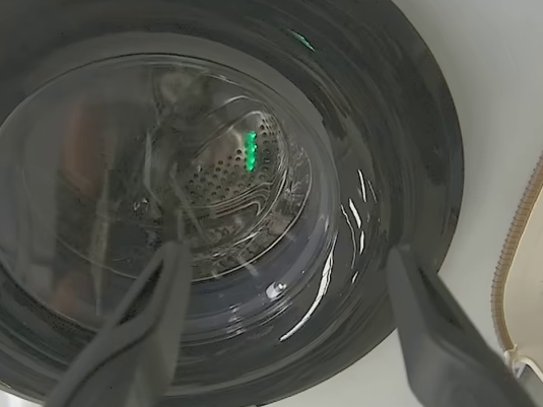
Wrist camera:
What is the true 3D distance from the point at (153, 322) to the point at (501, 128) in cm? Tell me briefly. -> Around 40 centimetres.
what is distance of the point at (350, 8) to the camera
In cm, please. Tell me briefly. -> Looks like 31 centimetres.
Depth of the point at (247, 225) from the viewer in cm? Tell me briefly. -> 49 centimetres, roughly.
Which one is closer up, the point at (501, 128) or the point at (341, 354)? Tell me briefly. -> Pretty sure it's the point at (501, 128).
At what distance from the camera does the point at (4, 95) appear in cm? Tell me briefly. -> Estimated at 34 centimetres.
